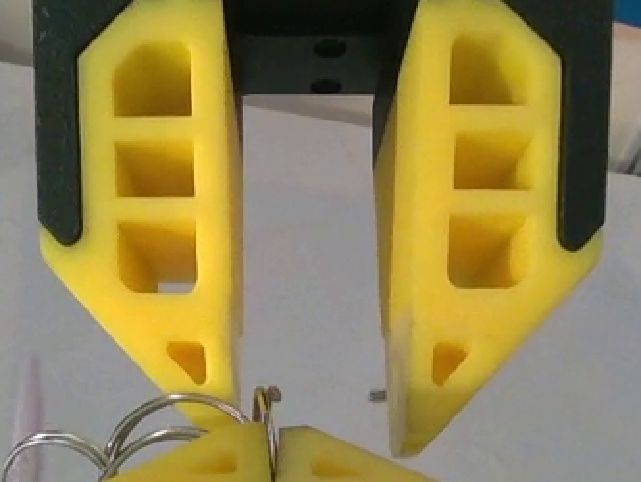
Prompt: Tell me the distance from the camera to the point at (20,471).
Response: around 32 centimeters

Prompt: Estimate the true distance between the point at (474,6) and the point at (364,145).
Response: around 58 centimeters

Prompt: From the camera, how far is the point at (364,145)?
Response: around 68 centimeters

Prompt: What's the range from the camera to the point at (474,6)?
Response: around 10 centimeters

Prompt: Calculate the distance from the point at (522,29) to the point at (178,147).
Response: around 5 centimeters

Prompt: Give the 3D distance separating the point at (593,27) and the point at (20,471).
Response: around 30 centimeters

